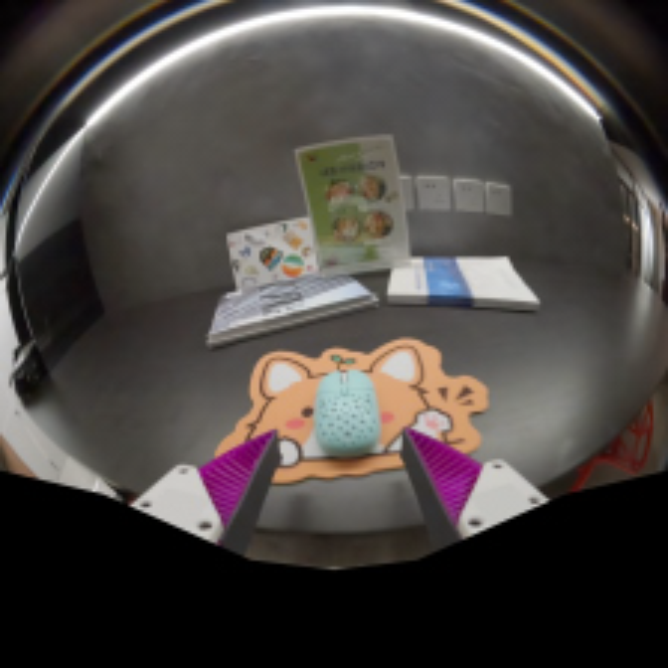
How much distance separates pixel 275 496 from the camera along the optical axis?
181 mm

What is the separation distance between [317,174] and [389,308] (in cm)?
32.7

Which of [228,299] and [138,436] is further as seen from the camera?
[228,299]

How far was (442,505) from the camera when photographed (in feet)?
0.240

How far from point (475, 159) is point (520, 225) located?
9.24 inches

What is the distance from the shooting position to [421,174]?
0.533 m

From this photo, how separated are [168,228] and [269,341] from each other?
1.770 feet

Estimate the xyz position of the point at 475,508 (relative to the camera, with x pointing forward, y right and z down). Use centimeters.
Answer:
(6.3, 4.8, 6.0)

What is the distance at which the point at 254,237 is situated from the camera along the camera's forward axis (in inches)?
23.19

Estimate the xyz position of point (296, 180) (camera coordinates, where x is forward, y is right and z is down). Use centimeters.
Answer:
(55.3, -9.2, -37.2)

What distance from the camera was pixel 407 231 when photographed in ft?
1.772

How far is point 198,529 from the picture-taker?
0.055 metres

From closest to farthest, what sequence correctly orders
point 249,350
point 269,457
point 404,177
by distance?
point 269,457
point 249,350
point 404,177

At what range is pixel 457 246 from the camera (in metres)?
0.618

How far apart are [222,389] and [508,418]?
0.336m

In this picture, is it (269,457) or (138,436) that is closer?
(269,457)

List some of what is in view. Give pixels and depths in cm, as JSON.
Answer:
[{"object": "orange fox-shaped mouse mat", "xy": [287, 410], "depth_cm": 26.4}, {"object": "flat booklet", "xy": [290, 308], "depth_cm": 46.4}, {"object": "white-and-blue book", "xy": [463, 284], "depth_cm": 44.8}, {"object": "upright printed card", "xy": [356, 207], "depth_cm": 51.9}, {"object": "grey table", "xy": [156, 365], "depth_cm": 37.6}]

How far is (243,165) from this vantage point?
1.730 feet
